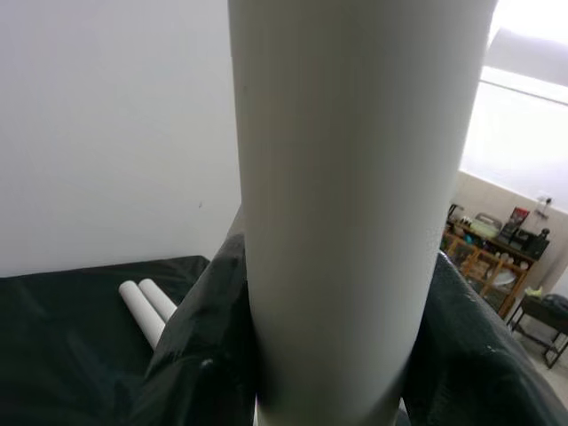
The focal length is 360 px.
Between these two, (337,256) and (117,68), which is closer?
(337,256)

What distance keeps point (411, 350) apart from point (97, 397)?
17.87 inches

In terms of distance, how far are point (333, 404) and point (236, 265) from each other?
0.030 meters

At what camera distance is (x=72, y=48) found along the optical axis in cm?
42.7

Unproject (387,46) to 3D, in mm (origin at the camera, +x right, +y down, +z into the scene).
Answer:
(13, -22, 48)

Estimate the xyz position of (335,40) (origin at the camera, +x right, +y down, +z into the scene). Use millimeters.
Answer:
(6, -23, 48)

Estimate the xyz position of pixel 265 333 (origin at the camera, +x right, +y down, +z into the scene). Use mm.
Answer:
(-4, 21, 63)

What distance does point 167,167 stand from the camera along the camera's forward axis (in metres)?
0.603

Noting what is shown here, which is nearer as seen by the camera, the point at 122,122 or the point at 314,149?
the point at 314,149

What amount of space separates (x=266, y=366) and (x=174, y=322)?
0.019 metres

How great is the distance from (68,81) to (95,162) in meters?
0.110

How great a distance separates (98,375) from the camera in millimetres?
432

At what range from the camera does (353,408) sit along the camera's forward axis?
0.064 meters

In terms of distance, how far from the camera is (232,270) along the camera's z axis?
6.8cm

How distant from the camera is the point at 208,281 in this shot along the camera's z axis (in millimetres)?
66

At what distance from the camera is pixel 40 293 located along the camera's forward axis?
51.8 centimetres

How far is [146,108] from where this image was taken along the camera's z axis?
1.737 ft

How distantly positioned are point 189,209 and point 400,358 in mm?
659

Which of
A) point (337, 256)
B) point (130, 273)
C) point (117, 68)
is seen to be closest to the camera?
point (337, 256)

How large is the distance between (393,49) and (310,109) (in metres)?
0.014

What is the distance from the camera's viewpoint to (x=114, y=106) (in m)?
0.493

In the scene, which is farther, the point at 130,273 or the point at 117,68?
the point at 130,273

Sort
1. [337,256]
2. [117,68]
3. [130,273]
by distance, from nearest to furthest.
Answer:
[337,256], [117,68], [130,273]
